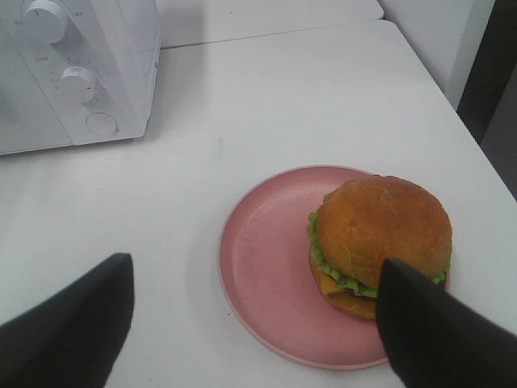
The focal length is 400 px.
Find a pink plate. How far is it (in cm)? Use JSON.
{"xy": [270, 287], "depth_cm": 37.3}
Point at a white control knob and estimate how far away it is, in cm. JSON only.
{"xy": [79, 85], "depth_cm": 44.5}
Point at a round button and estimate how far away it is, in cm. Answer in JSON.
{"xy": [99, 123], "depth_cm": 50.5}
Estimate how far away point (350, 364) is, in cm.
32.0
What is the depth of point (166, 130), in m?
0.551
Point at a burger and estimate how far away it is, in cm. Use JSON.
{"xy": [376, 218], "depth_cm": 30.4}
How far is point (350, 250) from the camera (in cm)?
30.7
